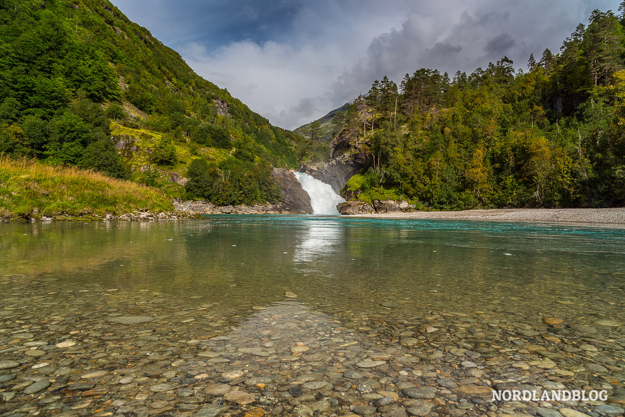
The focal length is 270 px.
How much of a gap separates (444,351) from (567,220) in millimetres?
37337

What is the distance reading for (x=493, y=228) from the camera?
22188 mm

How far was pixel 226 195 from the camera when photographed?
7575cm

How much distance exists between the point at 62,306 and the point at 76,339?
1.31 metres

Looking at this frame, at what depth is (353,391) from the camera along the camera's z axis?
75.4 inches

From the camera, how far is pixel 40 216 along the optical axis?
20125mm

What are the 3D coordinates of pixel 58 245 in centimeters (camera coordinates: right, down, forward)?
(-819, 120, 884)

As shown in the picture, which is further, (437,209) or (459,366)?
(437,209)

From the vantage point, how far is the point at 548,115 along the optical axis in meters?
62.4

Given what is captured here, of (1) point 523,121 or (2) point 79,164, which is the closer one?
(2) point 79,164

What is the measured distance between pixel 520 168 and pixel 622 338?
2368 inches

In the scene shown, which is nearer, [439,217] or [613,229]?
[613,229]

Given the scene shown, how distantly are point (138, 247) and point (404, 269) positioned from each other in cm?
839

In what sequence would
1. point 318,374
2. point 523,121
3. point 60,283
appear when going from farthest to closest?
1. point 523,121
2. point 60,283
3. point 318,374

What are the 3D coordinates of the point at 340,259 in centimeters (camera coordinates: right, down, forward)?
(80, 143, 773)

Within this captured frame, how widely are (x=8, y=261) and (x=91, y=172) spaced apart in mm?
28208

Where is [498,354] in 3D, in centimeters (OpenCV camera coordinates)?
(168, 132, 248)

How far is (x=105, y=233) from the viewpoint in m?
13.4

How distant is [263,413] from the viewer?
1.67 meters

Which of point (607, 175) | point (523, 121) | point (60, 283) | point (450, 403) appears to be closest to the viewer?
point (450, 403)

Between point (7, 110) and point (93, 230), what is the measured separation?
177ft

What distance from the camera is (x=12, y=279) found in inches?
188

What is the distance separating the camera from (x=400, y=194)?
209 ft
